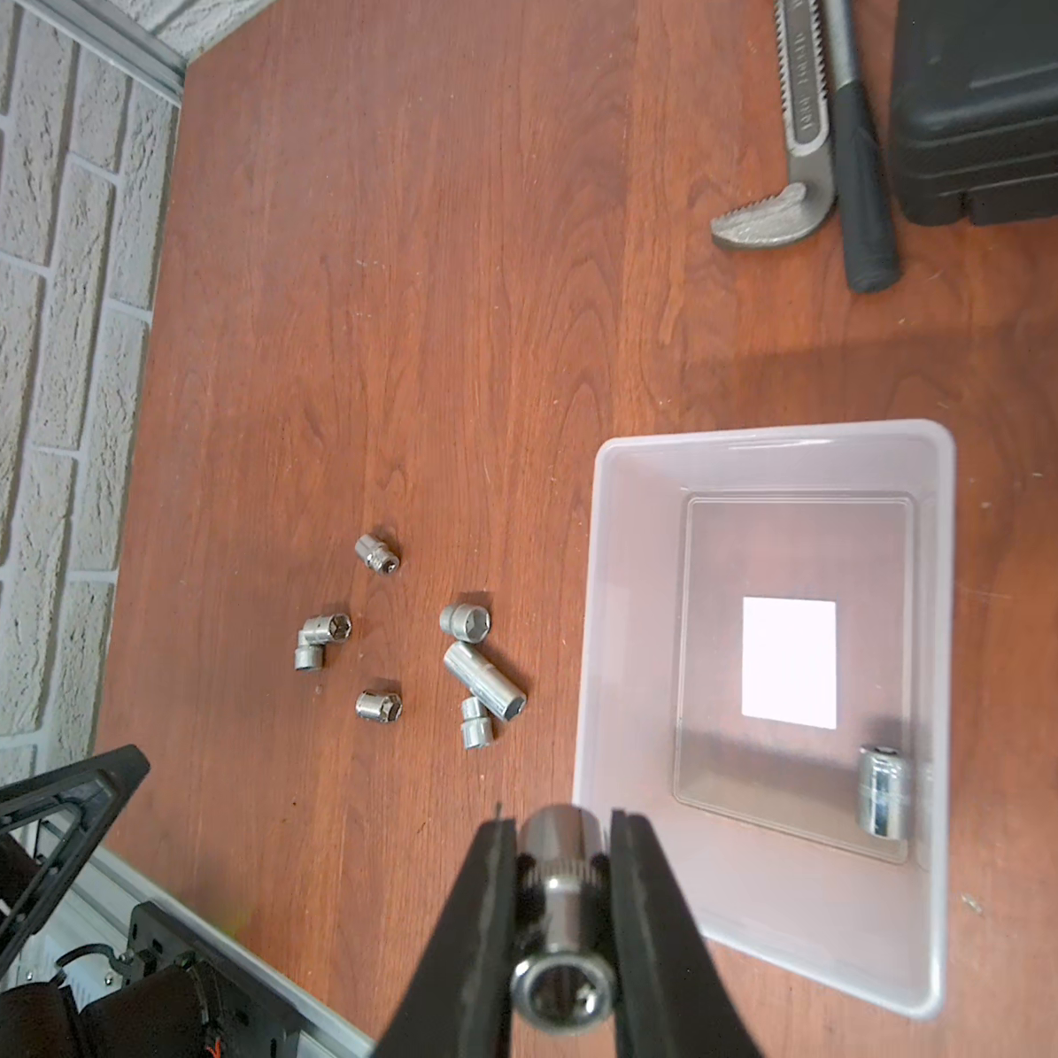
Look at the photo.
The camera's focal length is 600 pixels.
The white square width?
~36 millimeters
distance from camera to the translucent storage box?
~249 millimeters
